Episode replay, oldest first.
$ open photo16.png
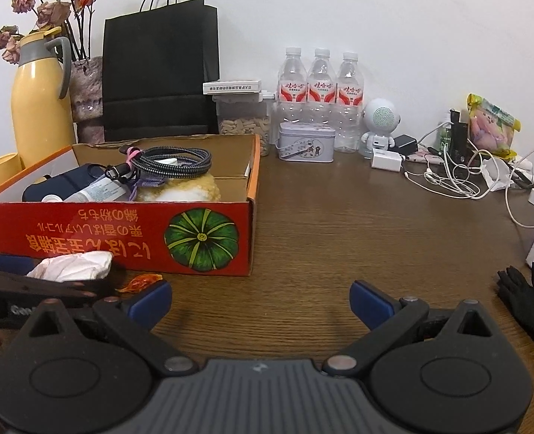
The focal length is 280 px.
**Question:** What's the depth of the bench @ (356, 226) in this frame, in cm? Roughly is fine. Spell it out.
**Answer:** thirty-one centimetres

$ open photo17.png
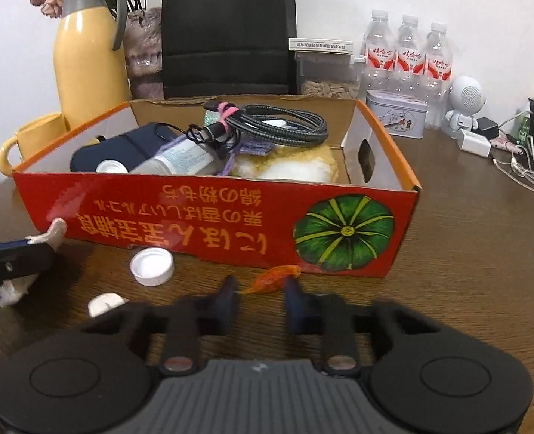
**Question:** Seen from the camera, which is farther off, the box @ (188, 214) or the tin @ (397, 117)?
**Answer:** the tin

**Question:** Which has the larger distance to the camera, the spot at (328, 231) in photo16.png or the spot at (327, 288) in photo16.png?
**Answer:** the spot at (328, 231) in photo16.png

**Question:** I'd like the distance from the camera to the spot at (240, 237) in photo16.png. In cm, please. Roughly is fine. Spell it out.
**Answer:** twenty-one centimetres

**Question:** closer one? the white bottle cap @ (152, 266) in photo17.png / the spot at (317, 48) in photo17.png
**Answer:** the white bottle cap @ (152, 266) in photo17.png

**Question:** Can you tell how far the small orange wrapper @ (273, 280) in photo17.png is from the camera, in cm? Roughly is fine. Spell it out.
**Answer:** seventeen centimetres

